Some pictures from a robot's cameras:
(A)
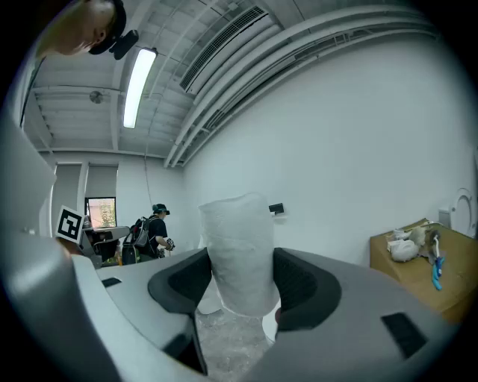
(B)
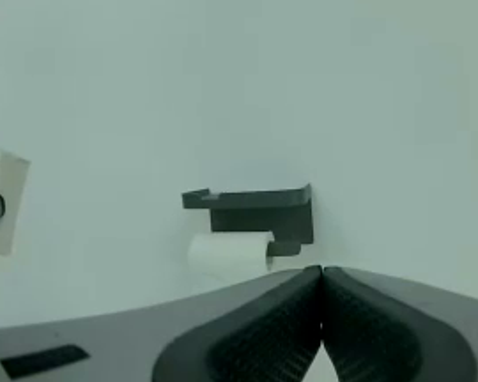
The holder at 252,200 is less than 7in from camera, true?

no

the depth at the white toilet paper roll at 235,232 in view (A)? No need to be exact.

approx. 4in

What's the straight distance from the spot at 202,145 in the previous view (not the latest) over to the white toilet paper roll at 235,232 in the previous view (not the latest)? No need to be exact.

approx. 99in

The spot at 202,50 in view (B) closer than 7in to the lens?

no

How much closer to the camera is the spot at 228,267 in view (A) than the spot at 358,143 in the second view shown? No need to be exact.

12in

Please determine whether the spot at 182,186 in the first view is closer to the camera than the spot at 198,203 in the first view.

no

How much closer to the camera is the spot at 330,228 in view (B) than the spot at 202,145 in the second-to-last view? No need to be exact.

72in

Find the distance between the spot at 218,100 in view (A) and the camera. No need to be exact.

approx. 51in

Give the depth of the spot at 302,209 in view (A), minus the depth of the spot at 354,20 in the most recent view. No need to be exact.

26in

